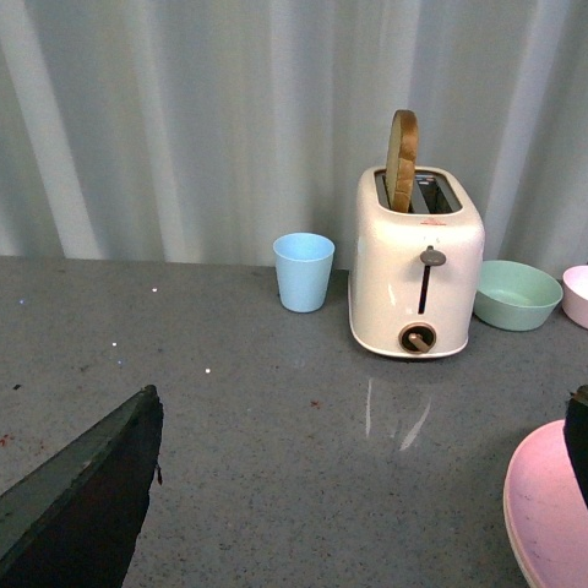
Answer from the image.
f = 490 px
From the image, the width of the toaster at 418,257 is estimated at 13.0 cm.
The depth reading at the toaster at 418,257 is 48.4 cm.
